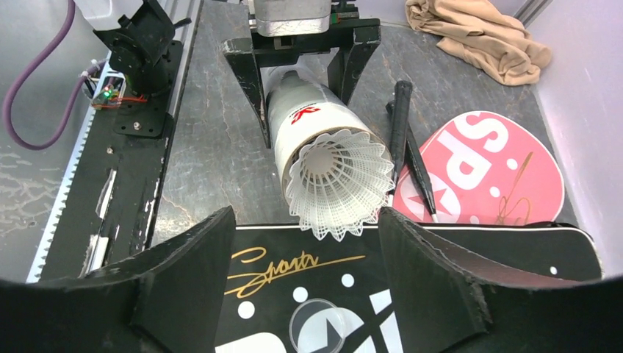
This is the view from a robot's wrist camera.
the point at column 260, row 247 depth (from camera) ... 40 cm.
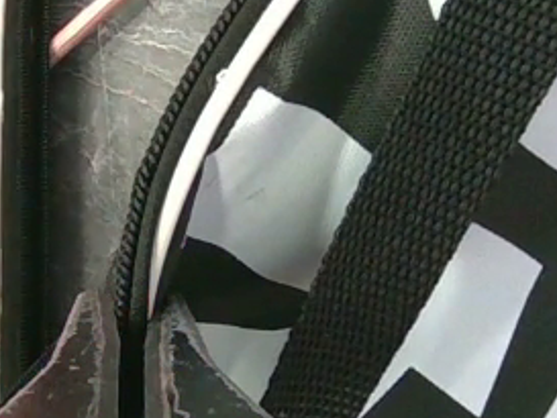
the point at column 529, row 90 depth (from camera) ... 16 cm.
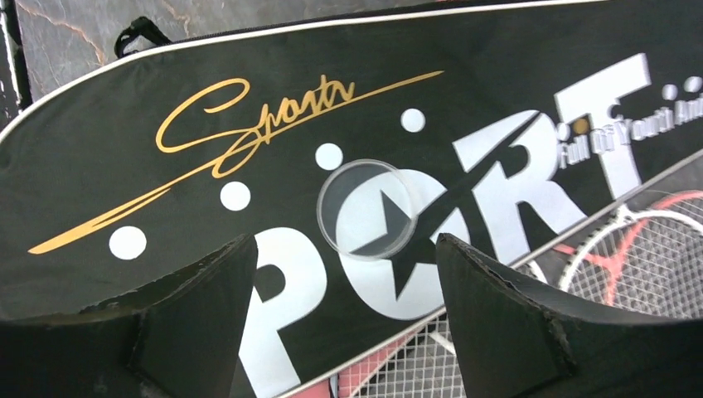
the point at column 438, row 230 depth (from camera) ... 25 cm.
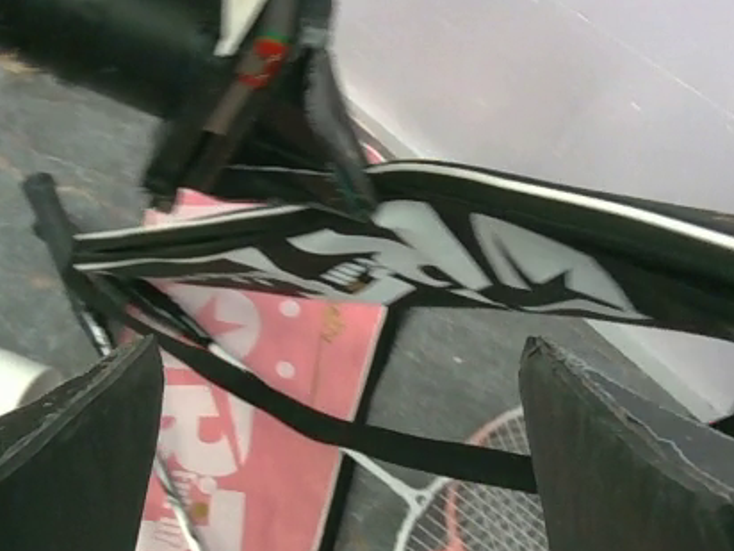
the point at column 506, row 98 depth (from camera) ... 70 cm.
